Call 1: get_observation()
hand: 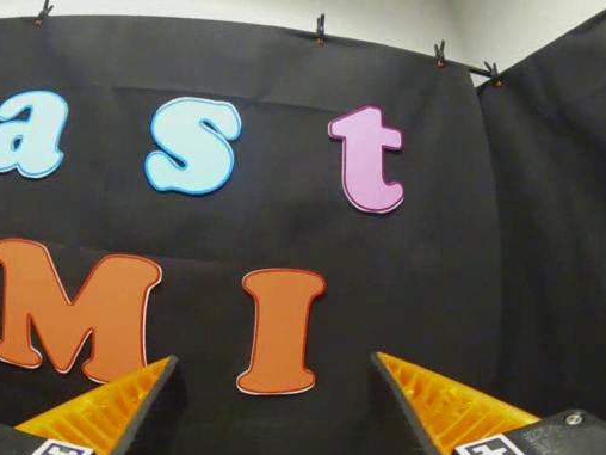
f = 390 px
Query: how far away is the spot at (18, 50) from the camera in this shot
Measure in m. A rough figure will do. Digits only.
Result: 0.69
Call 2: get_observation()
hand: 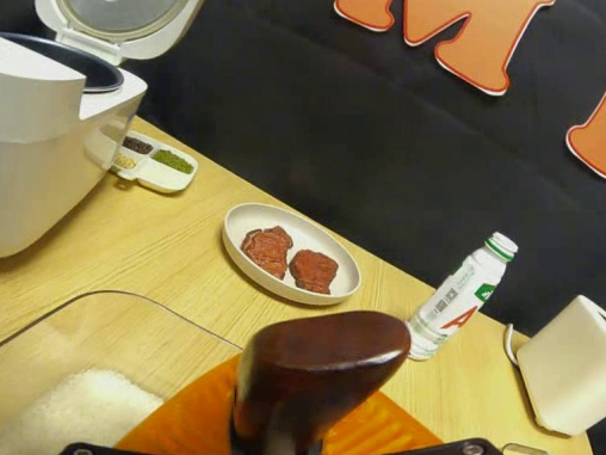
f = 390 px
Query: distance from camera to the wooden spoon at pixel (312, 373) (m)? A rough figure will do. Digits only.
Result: 0.07
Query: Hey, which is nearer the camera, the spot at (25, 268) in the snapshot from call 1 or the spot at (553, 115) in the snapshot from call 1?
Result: spot at (25, 268) in the snapshot from call 1
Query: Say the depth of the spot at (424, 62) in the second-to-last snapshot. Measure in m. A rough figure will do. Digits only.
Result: 1.04
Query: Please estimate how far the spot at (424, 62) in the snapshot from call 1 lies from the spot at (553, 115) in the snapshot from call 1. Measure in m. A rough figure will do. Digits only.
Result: 0.44
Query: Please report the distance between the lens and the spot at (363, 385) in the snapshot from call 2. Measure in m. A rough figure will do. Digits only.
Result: 0.07
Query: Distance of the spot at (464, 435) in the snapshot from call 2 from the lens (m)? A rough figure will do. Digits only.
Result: 0.35
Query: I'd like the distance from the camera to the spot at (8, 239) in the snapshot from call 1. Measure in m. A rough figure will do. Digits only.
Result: 0.62
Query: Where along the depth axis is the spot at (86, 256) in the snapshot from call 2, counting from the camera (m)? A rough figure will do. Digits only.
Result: 0.36
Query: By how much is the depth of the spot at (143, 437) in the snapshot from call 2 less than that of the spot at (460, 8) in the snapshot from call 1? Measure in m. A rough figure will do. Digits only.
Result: 1.86
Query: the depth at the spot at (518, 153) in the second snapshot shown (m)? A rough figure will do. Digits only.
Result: 0.66
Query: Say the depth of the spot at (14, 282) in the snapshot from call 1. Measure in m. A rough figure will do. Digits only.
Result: 0.60
